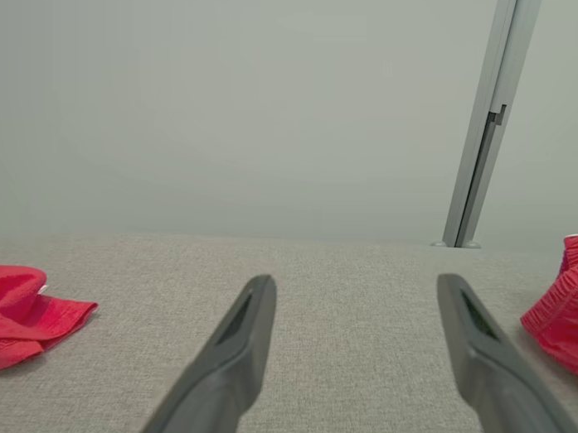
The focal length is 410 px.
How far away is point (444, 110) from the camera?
66.8 cm

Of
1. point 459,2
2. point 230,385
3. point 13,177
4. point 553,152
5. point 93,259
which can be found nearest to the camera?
point 230,385

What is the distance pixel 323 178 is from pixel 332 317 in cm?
44.3

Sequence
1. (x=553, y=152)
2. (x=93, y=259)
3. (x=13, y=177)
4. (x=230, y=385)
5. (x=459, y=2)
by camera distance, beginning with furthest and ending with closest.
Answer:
(x=13, y=177), (x=553, y=152), (x=459, y=2), (x=93, y=259), (x=230, y=385)

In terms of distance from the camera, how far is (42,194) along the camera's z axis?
2.533ft

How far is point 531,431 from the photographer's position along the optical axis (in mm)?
54

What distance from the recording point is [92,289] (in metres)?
0.36

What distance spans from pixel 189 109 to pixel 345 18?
28.1cm

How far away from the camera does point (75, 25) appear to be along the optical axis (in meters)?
0.66

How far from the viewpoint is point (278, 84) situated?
0.68 m

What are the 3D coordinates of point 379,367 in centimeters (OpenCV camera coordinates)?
(6.0, 10.1, 25.9)

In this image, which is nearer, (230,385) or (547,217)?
(230,385)

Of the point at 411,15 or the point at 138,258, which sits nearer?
the point at 138,258

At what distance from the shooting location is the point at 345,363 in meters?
0.26

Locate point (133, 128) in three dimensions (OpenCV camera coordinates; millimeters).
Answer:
(-243, -138, 719)

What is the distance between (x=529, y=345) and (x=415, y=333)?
0.09m

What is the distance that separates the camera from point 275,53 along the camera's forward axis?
0.66 metres

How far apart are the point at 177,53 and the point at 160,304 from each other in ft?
1.52

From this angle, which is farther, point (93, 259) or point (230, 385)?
point (93, 259)

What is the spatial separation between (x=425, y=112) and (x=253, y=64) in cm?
28.6

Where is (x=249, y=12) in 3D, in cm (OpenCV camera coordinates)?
(-5.4, -29.8, 64.0)

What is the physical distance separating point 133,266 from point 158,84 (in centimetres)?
38.7

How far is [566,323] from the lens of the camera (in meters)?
0.23
